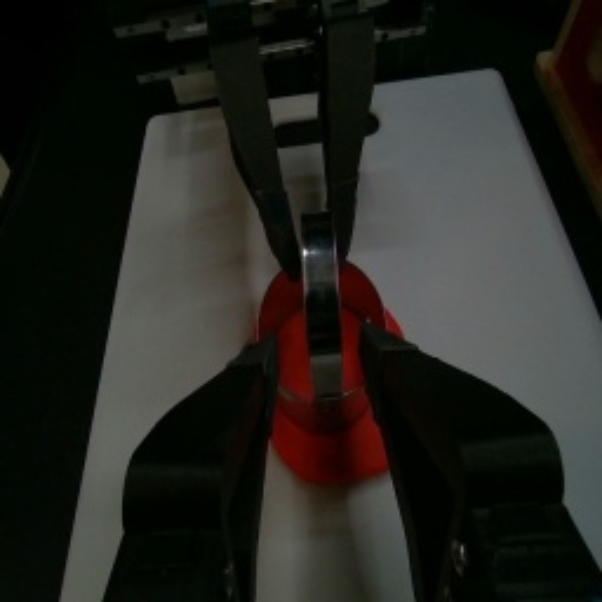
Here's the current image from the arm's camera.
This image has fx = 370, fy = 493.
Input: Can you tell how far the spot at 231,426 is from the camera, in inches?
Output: It's 3.2 inches away.
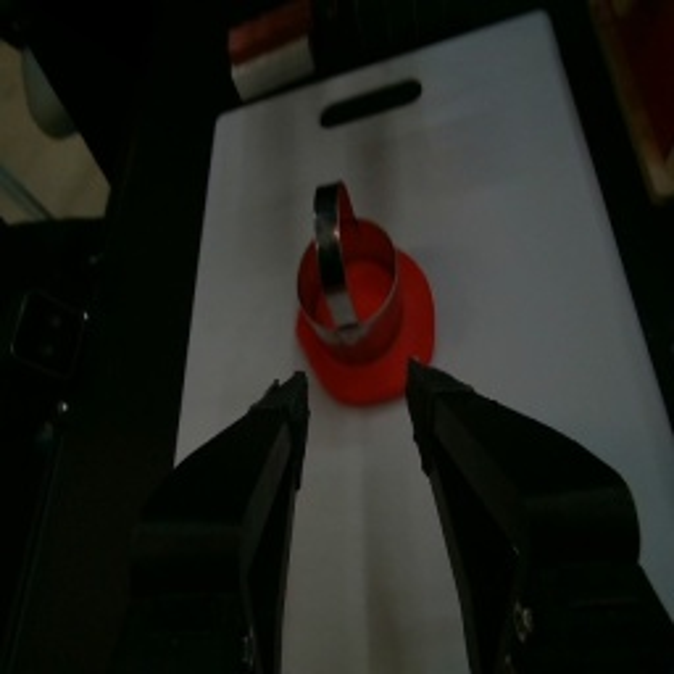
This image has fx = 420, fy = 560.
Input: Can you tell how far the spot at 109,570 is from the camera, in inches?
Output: It's 10.5 inches away.
